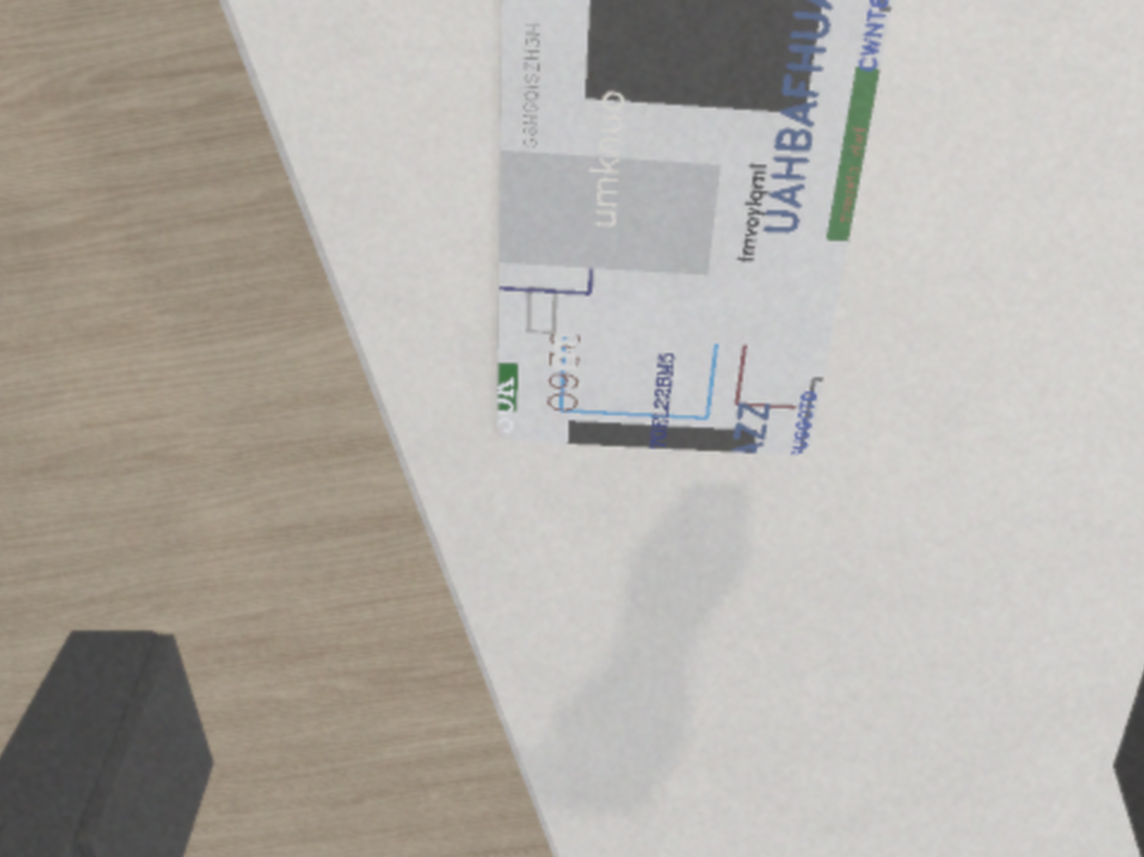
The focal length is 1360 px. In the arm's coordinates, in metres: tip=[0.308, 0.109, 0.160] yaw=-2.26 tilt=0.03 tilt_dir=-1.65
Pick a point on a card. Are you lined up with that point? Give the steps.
Card: pixel (677, 196)
Going straight down, the gripper lands at: (657, 212)
Gap right in the picture ~ 0.003 m
Gap up in the picture ~ 0.003 m
Picture right, in the arm's axes = (cos(yaw), sin(yaw)) = (cos(-2.26), sin(-2.26)) = (-0.636, -0.772)
Picture up, in the arm's axes = (-sin(yaw), cos(yaw)) = (0.772, -0.636)
Move = gap right * picture right + gap up * picture up = 0.003 * (-0.636, -0.772) + 0.003 * (0.772, -0.636) = (0.000, -0.004) m
Target = tip + move = (0.308, 0.109) + (0.000, -0.004) = (0.308, 0.105) m
Length of the move = sqrt(0.000**2 + (-0.004)**2) = 0.004 m
Lined up (within 0.02 m)? 0.004 < 0.02, so yes
